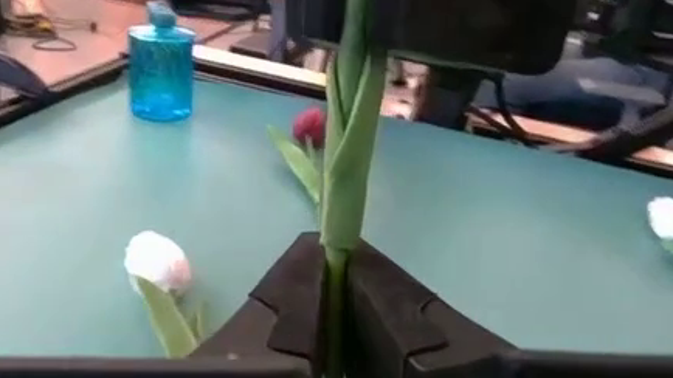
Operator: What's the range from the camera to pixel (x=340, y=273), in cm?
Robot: 9.1 cm.
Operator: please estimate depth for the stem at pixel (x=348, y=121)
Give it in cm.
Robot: 8.8 cm.
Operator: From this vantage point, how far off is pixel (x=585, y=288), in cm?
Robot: 36.1 cm.
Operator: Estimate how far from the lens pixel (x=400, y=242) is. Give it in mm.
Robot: 370 mm.
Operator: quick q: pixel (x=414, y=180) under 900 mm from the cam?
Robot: Yes.
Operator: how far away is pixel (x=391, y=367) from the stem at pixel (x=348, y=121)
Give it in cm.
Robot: 4.1 cm.
